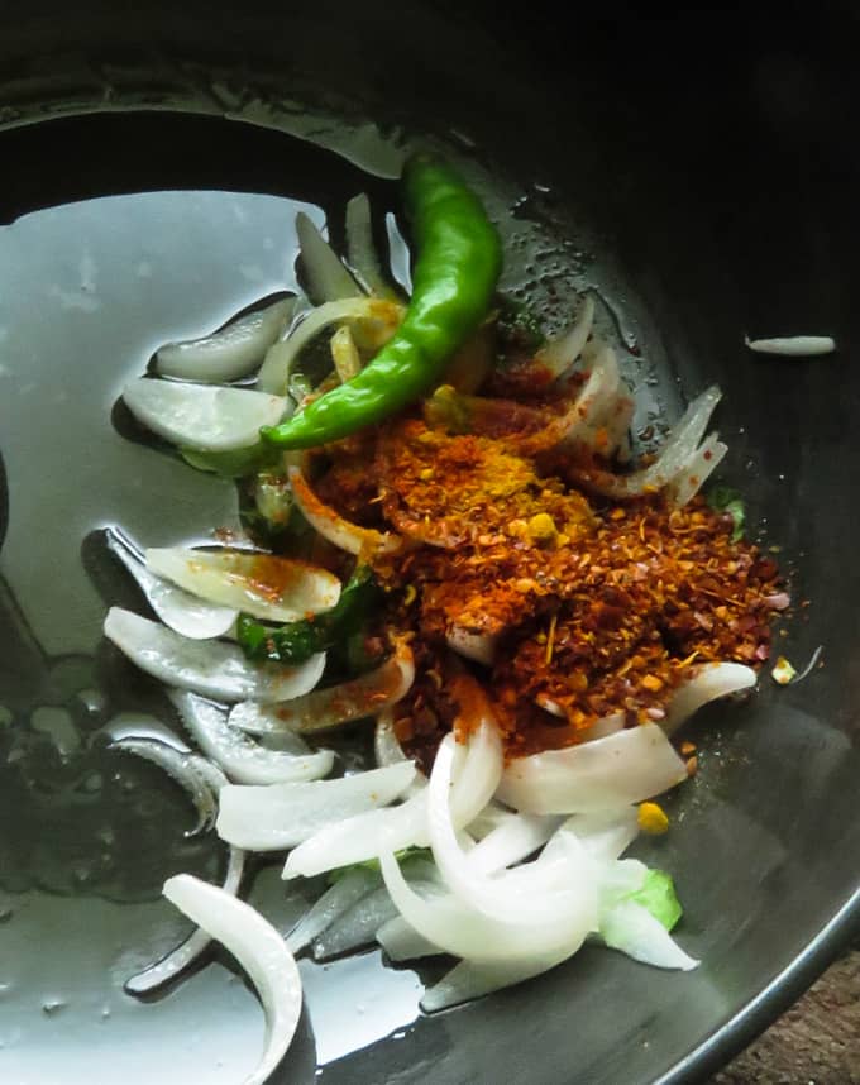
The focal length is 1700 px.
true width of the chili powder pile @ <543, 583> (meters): 0.060
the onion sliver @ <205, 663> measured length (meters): 0.040
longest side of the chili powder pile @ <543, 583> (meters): 0.088
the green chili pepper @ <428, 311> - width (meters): 0.013
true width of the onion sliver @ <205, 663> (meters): 0.010
